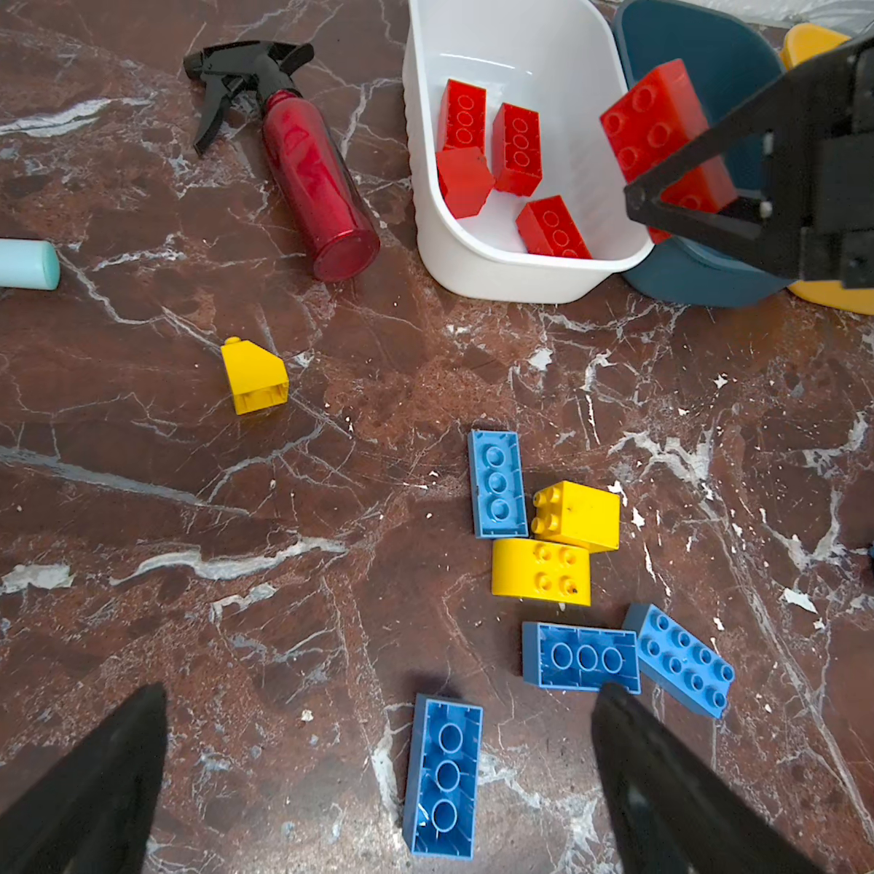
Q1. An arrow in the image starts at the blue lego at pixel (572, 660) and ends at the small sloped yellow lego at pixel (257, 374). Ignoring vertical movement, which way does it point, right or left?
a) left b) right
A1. a

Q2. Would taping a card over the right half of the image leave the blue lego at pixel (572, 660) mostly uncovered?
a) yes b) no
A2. b

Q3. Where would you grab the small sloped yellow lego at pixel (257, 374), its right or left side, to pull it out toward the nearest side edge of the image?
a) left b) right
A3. a

